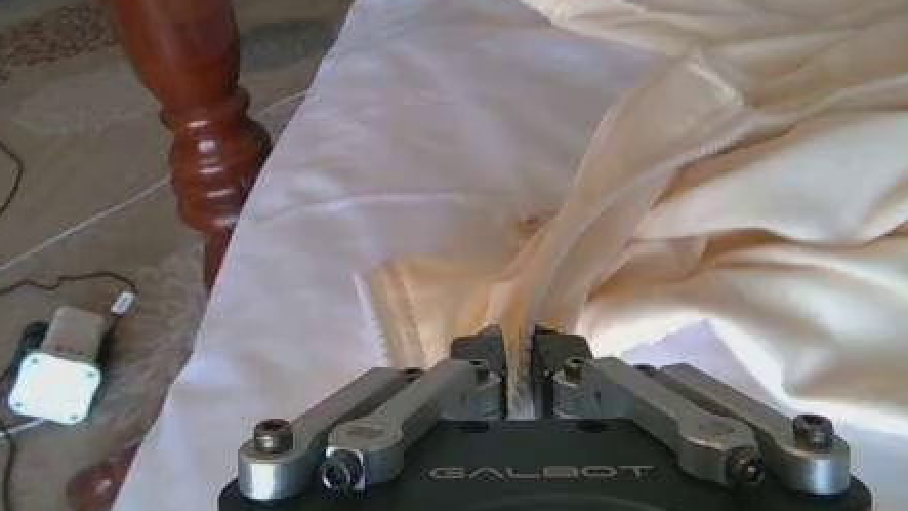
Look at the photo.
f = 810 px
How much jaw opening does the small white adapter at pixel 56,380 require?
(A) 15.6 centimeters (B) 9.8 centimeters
B

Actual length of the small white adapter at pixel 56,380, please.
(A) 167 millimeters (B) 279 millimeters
A

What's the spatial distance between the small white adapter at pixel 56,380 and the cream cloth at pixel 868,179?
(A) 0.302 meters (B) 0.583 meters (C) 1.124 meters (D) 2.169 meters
C

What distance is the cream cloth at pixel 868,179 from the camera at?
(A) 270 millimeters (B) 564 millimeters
A

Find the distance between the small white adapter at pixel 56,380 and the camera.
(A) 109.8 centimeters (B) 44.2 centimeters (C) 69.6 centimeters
A

